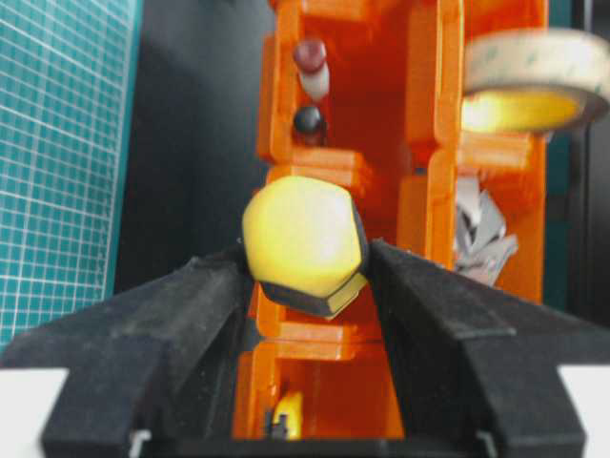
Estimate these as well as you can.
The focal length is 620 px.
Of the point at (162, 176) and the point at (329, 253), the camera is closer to the point at (329, 253).
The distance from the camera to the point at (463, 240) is 35 cm.
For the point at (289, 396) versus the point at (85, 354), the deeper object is the point at (289, 396).
